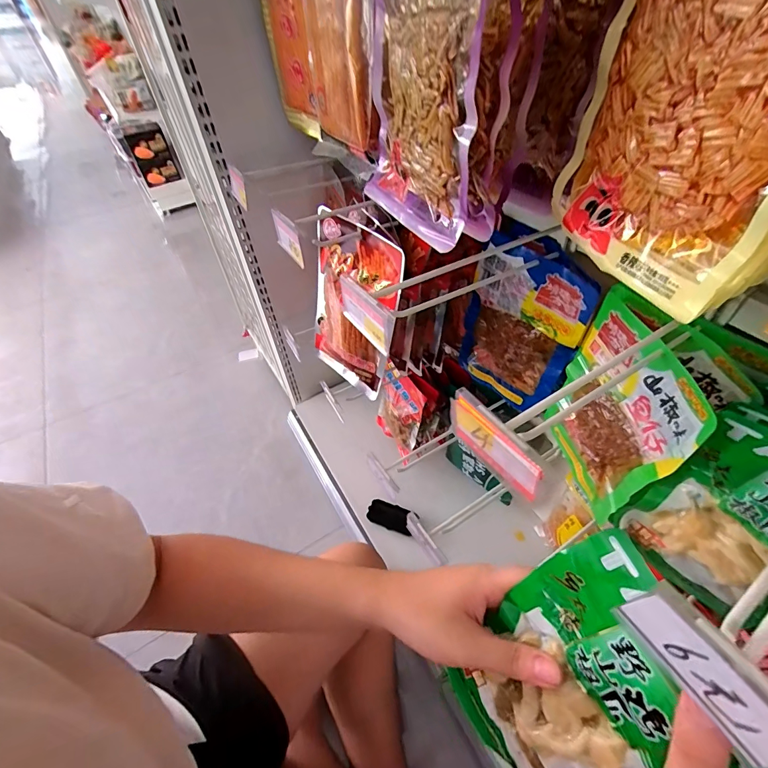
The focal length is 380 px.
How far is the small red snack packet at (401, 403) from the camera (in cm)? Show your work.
Edges: (388, 362), (404, 456)
Real size ≈ 21.5 cm
Size in the image = √((404 - 388)² + (456 - 362)²) = 95 px
Distance from the camera = focal length · real size / size in the image = 380 · 21.5 / 95 = 86.0 cm
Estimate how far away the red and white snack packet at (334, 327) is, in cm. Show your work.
Edges: (365, 225), (361, 392)
Real size ≈ 25.7 cm
Size in the image = √((365 - 361)² + (392 - 225)²) = 167 px
Distance from the camera = focal length · real size / size in the image = 380 · 25.7 / 167 = 58.5 cm
